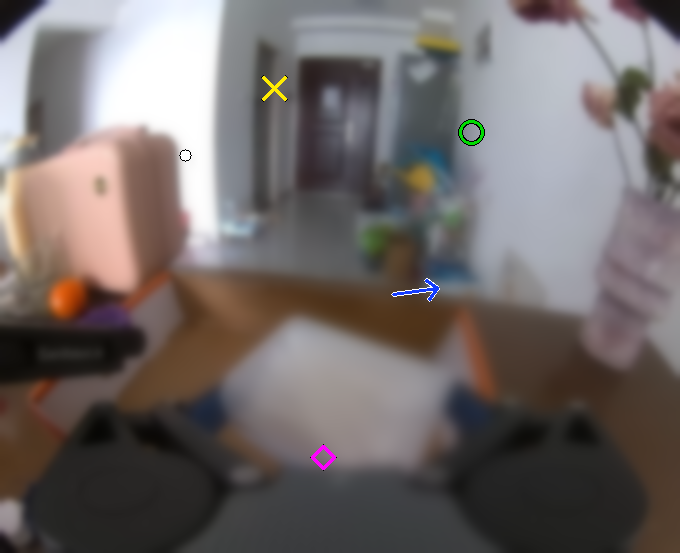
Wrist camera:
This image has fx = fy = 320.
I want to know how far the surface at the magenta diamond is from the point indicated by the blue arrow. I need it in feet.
The vector from the surface at the magenta diamond to the point indicated by the blue arrow has a length of 5.1 ft.
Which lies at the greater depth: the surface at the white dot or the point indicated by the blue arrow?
Of the surface at the white dot and the point indicated by the blue arrow, the one sitting further away is the surface at the white dot.
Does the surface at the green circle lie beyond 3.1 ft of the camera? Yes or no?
Yes.
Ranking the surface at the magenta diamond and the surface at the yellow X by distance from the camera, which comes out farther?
Out of the surface at the magenta diamond and the surface at the yellow X, the one further from the camera is the surface at the yellow X.
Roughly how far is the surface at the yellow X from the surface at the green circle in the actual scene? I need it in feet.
Between the surface at the yellow X and the surface at the green circle, the distance is 8.6 ft.
